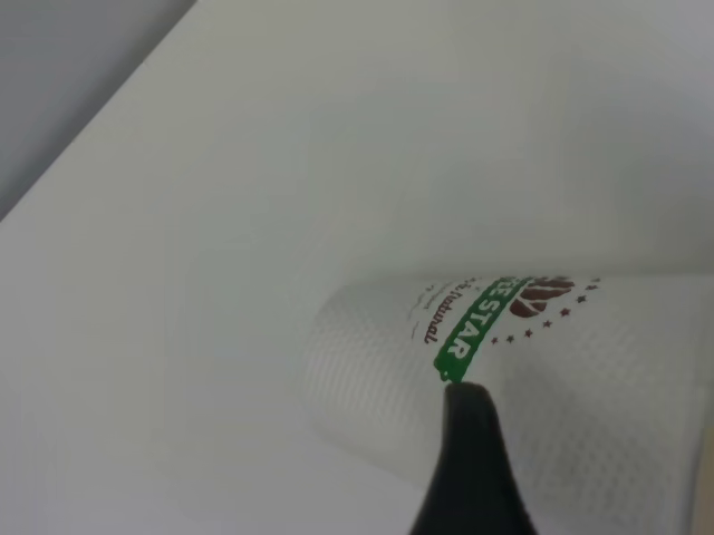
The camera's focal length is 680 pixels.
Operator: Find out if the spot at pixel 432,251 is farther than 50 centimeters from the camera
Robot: no
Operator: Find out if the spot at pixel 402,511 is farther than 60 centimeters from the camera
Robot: no
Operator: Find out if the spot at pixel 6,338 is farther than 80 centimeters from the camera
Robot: no
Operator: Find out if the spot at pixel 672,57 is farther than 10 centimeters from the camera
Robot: yes
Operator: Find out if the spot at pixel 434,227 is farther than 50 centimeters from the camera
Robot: no
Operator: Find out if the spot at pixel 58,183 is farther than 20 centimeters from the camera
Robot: yes
